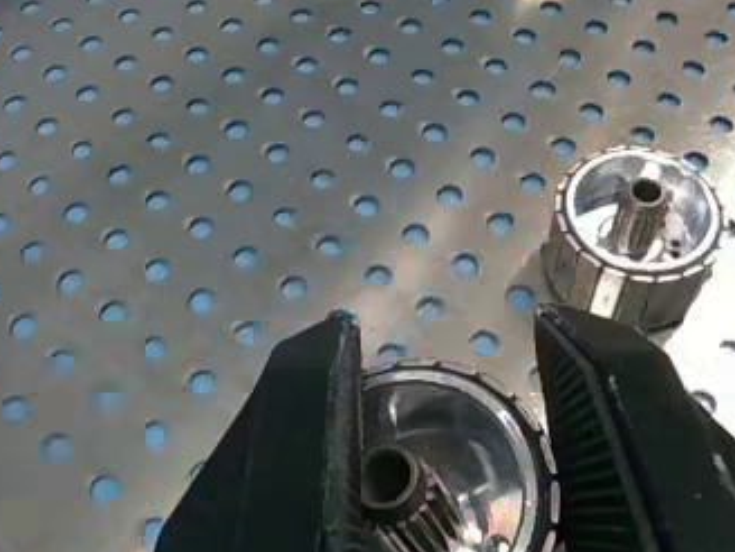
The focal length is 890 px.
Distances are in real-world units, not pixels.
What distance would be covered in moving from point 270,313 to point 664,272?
0.09 m

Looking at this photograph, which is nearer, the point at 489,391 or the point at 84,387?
the point at 489,391

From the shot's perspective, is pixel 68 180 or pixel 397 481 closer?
pixel 397 481

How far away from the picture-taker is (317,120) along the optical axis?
24.1 cm

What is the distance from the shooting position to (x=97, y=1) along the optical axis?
0.895 feet

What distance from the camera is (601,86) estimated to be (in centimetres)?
23.9

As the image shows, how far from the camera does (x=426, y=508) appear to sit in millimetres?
94

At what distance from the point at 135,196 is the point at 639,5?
0.508 feet

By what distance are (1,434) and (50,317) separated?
0.03 meters

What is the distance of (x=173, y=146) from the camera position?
0.24 m

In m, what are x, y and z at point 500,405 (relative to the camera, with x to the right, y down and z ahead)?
(0.015, 0.015, 0.102)

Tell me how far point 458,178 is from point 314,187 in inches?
1.45

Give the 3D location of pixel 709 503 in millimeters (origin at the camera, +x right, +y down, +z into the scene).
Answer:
(26, 17, 68)

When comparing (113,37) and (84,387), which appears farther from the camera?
(113,37)

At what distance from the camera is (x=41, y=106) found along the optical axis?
0.813 feet

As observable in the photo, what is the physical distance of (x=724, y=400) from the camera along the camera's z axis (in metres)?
0.19

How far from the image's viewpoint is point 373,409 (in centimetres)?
10.4

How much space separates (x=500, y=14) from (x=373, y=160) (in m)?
0.07

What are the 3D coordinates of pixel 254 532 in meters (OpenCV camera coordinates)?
(-0.009, 0.020, 0.068)

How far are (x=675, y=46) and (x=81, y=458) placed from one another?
19.0 centimetres

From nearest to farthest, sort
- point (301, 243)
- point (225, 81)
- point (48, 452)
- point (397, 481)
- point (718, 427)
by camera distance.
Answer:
point (718, 427)
point (397, 481)
point (48, 452)
point (301, 243)
point (225, 81)

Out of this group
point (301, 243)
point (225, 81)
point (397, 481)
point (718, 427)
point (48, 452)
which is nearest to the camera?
point (718, 427)

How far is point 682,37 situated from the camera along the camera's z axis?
0.25 meters
